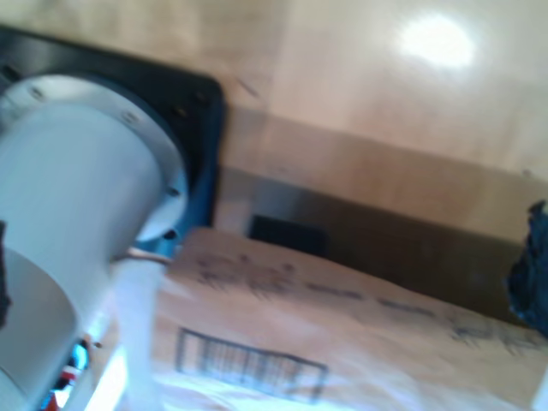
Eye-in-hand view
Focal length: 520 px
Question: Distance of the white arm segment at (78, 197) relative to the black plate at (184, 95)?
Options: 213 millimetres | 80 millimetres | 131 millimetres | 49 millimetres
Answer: 80 millimetres

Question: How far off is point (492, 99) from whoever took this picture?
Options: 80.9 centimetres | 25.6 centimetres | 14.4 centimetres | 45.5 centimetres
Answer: 25.6 centimetres

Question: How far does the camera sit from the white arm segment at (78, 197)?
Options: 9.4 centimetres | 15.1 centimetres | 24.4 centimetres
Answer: 24.4 centimetres

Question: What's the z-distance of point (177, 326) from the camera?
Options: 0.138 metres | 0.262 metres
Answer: 0.262 metres

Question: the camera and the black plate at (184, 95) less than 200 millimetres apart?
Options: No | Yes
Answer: No

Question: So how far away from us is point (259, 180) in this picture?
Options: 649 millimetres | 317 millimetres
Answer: 317 millimetres

